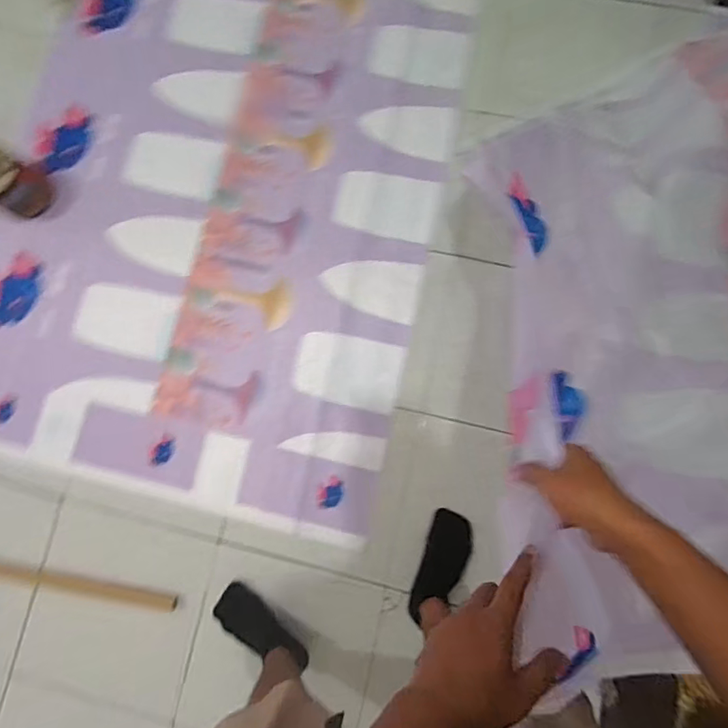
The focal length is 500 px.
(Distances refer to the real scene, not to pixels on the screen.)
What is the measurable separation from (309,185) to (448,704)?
113.5 cm

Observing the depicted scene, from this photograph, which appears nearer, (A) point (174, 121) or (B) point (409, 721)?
(B) point (409, 721)

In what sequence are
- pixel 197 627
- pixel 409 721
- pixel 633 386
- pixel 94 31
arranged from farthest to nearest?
pixel 94 31 > pixel 197 627 > pixel 633 386 > pixel 409 721

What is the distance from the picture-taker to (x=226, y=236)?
1219mm

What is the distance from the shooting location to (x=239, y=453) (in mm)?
1207

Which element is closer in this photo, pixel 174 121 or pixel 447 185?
pixel 447 185

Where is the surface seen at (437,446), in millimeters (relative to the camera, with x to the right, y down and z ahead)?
(170, 192, 1225)

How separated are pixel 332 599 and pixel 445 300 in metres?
0.76

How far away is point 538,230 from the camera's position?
36.30 inches

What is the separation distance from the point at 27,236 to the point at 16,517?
71.5 centimetres

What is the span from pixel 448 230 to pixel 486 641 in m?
0.97

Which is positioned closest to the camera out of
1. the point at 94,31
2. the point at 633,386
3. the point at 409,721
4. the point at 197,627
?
the point at 409,721

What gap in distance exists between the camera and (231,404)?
1.21 meters

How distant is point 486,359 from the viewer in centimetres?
124.4

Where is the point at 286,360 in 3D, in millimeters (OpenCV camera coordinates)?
(-196, -11, 1225)

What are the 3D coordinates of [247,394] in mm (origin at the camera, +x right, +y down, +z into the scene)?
(-291, 70, 1215)

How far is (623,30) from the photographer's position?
109.2cm

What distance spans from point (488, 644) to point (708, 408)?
521mm

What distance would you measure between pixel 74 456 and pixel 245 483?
439 millimetres

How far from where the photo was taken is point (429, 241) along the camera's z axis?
4.015 ft

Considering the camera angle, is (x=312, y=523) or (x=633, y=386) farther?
(x=312, y=523)

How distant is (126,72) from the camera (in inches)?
53.94

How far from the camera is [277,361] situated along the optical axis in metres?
1.22
